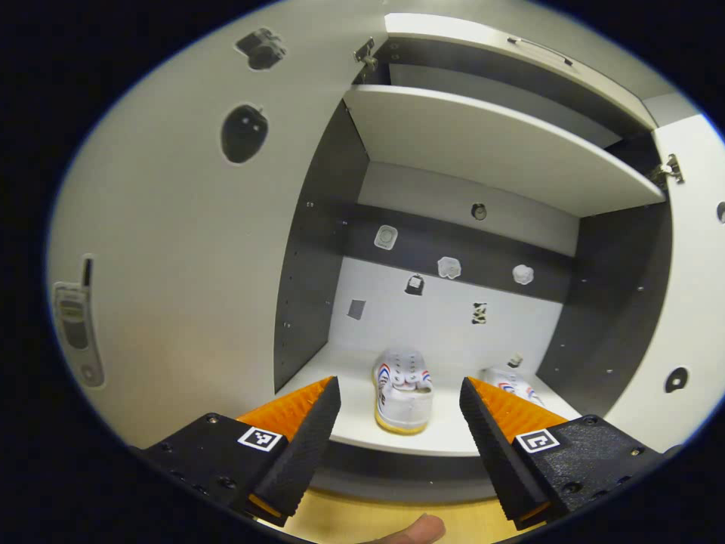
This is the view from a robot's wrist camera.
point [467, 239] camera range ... 418 mm
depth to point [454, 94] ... 182 mm
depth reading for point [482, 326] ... 425 mm
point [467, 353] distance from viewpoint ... 435 mm
